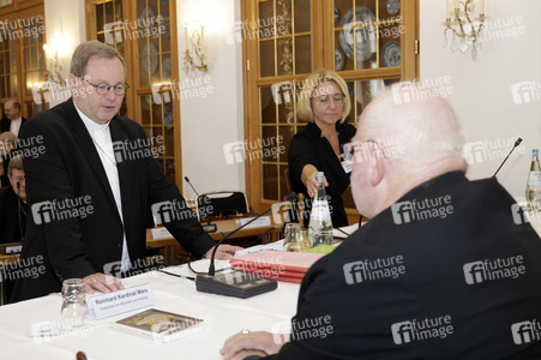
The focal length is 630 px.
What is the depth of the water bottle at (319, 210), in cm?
288.9
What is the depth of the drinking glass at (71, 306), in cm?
185.2
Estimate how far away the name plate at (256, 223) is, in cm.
470.5
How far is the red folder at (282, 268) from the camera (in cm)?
244.5
